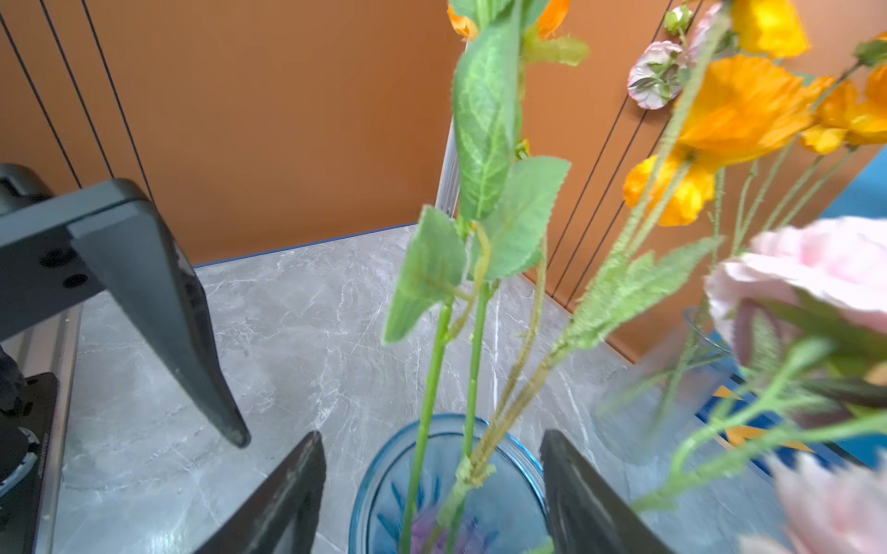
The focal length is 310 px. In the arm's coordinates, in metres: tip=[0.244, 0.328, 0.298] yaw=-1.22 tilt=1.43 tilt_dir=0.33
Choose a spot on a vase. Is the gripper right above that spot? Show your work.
Vase: pixel (642, 418)
Where the gripper would land: below the image
Offset right in the image: about 0.316 m
Offset up in the image: about 0.172 m
Image right, in the arm's axes = (cos(yaw), sin(yaw)) = (cos(-1.22), sin(-1.22)) = (0.344, -0.939)
Image up, in the arm's axes = (-sin(yaw), cos(yaw)) = (0.939, 0.344)
Move = offset right * image right + offset up * image up = 0.316 * (0.344, -0.939) + 0.172 * (0.939, 0.344) = (0.270, -0.238) m
New position = tip + move = (0.244, 0.328) + (0.270, -0.238) = (0.514, 0.090) m
Length of the move = sqrt(0.270^2 + (-0.238)^2) = 0.360 m
Lined up (within 0.02 m)? 0.360 >= 0.02, so no
